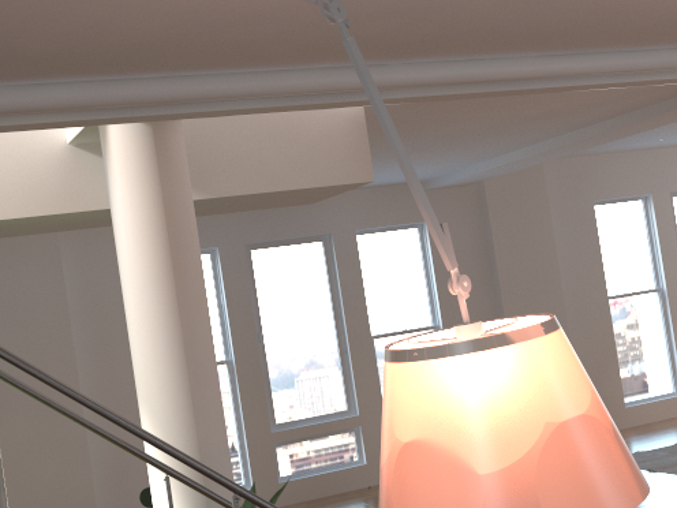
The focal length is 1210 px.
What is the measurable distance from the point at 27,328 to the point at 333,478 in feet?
9.81

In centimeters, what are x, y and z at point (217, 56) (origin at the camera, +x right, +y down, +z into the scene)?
(-30, -50, 307)

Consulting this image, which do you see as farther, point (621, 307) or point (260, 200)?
point (621, 307)

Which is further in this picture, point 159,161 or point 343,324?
point 343,324

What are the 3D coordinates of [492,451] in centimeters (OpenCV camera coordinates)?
(18, 23, 140)

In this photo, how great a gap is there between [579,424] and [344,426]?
9632 mm

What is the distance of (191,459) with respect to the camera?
346 cm

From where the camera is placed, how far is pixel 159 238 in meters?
4.79

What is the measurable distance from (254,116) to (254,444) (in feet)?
17.4

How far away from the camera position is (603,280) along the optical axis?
12.2 meters

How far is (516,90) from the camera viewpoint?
12.5 feet

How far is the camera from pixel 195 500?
4.75 m

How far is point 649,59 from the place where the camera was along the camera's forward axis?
3786 mm

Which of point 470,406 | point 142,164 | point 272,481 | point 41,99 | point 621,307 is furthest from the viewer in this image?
point 621,307

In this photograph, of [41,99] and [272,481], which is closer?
[41,99]

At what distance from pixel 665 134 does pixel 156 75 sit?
874 cm

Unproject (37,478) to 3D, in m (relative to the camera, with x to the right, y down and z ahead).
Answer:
(-2.38, 1.79, 9.82)

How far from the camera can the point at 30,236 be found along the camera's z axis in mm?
9977

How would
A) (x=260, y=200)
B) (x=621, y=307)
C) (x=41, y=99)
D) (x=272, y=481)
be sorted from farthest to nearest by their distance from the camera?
1. (x=621, y=307)
2. (x=272, y=481)
3. (x=260, y=200)
4. (x=41, y=99)

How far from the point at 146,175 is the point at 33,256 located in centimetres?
545

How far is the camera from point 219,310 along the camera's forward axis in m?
10.7

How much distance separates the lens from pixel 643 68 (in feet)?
12.5

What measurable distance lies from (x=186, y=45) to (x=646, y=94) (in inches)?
206
